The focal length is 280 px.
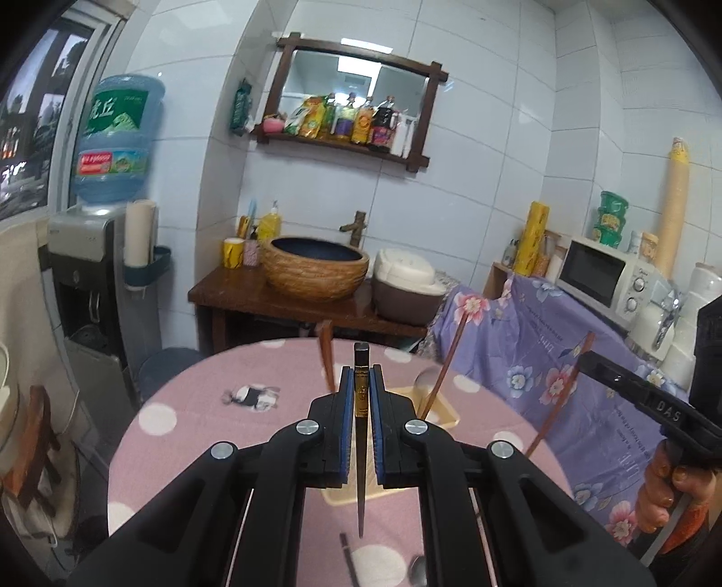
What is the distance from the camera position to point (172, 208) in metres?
0.697

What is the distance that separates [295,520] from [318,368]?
1.783 ft

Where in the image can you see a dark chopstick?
(361, 452)

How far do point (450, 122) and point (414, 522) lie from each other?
1.395 m

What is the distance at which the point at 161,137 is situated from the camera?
0.590 meters

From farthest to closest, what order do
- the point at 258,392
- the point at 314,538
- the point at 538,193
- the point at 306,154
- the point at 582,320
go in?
the point at 538,193, the point at 306,154, the point at 582,320, the point at 258,392, the point at 314,538

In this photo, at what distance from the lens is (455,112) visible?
1012mm

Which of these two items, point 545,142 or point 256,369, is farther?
point 545,142

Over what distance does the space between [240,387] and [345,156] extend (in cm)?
99.9

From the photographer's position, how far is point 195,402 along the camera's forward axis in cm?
39.1

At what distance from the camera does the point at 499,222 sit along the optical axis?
4.105 ft

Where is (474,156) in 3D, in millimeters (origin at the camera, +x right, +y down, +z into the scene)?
(535, -696, 1108)

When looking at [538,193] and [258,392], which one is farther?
[538,193]

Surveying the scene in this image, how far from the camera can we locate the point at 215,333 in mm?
840

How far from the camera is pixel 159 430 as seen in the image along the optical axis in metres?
0.308

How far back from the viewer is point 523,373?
37.00 inches

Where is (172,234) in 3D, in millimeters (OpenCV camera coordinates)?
(-618, -224, 728)

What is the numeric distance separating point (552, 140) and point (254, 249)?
163.2 cm
